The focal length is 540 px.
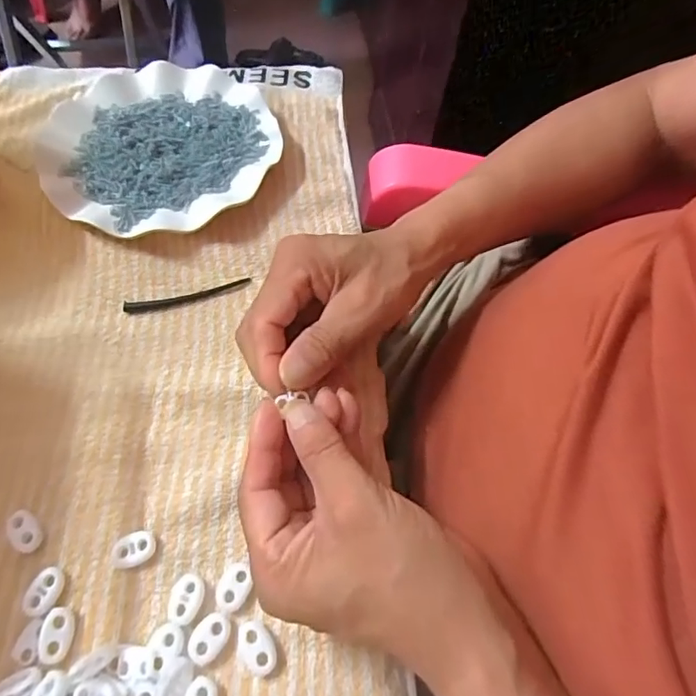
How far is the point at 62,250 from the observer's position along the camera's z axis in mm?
364

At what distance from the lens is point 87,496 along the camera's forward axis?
0.305m

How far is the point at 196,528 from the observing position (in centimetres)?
30.5

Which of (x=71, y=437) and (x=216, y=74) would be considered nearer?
(x=71, y=437)

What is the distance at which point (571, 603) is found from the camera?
0.245 meters

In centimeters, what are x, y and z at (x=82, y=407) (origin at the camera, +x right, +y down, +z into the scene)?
(-16.3, 3.4, 32.4)

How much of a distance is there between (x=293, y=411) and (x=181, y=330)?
122mm

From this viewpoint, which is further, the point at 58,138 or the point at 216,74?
the point at 216,74

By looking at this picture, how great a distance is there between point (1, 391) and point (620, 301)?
1.148ft

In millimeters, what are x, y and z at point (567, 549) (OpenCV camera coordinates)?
(87, 79, 249)

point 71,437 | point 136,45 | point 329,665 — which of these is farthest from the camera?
point 136,45

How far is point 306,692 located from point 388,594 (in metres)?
0.089

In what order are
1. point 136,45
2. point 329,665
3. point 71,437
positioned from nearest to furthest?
point 329,665 < point 71,437 < point 136,45

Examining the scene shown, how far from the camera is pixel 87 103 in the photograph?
411 mm

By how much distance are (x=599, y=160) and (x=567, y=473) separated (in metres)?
0.220

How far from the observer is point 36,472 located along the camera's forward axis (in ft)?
1.004

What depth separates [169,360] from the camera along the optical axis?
342 millimetres

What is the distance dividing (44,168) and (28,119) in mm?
91

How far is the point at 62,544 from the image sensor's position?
29.3 centimetres

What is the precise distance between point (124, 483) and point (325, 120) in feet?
1.053

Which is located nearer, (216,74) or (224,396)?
(224,396)

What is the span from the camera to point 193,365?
0.343 m

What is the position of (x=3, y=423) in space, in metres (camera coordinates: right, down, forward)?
(-0.207, 0.044, 0.315)
